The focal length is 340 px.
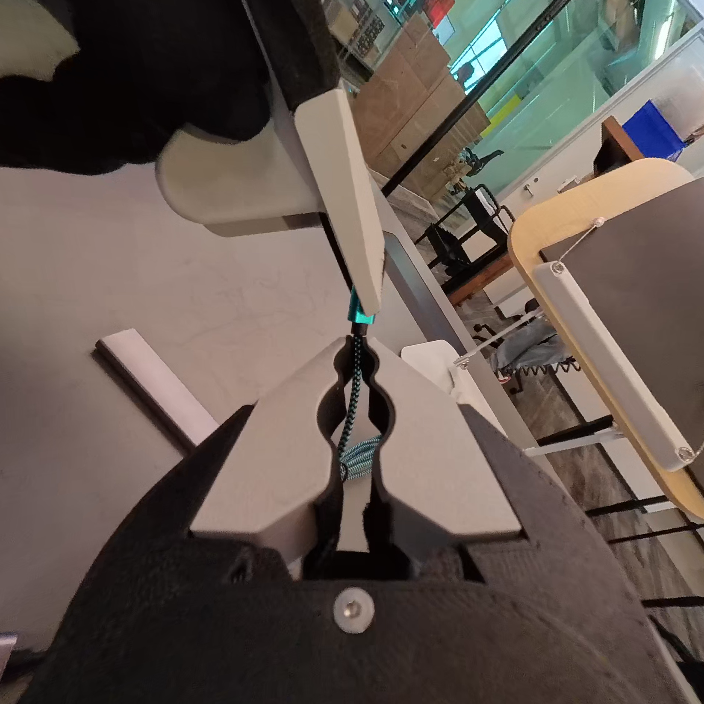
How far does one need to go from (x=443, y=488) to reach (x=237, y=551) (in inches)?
1.63

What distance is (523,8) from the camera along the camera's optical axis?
441.2cm

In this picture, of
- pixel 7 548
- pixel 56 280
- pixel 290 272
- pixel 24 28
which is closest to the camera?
pixel 24 28

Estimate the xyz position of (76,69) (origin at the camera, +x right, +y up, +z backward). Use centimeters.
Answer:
(-7.4, 7.5, -9.9)

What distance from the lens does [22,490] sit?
0.138m

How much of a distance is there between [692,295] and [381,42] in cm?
637.7

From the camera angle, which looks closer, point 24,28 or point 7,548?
point 24,28

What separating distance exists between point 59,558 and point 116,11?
6.95 inches

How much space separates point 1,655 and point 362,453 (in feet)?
0.658

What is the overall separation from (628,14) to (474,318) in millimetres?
3585

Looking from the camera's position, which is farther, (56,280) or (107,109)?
(56,280)

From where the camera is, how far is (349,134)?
0.321ft

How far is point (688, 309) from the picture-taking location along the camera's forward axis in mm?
334

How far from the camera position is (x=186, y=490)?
0.069m

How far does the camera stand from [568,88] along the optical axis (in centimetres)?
404.2

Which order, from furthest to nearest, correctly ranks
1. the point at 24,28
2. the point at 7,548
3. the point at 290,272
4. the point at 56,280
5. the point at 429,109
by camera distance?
1. the point at 429,109
2. the point at 290,272
3. the point at 56,280
4. the point at 7,548
5. the point at 24,28

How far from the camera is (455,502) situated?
0.218 ft

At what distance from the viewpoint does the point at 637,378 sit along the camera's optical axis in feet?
0.957

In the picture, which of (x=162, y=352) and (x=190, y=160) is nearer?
(x=190, y=160)

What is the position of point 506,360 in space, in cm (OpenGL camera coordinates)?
(110.8, -8.1, -243.9)

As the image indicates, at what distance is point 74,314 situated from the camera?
0.188m

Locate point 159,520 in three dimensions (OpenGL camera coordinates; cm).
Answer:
(-3.6, -3.2, -6.4)

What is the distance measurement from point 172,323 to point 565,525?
0.231 metres
